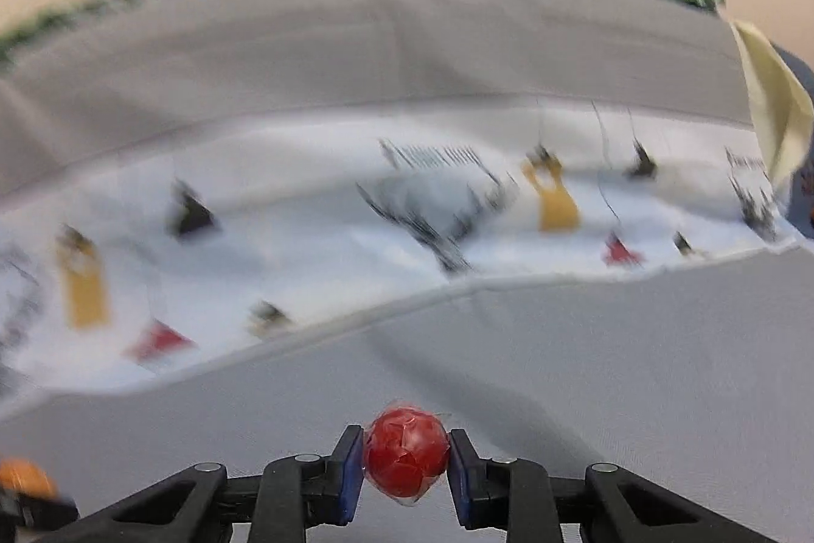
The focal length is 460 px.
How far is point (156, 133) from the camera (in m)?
0.43
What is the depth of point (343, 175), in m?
0.49
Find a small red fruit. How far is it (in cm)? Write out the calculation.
Pixel: (406, 460)
Edges: (374, 486), (435, 416)
Apparent size = √((435 − 374)² + (486 − 416)²) = 93 px
Real size ≈ 2.7 cm
Depth = focal length × real size / apparent size = 460 × 2.7 / 93 = 13.4 cm
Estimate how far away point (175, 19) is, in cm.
40.9
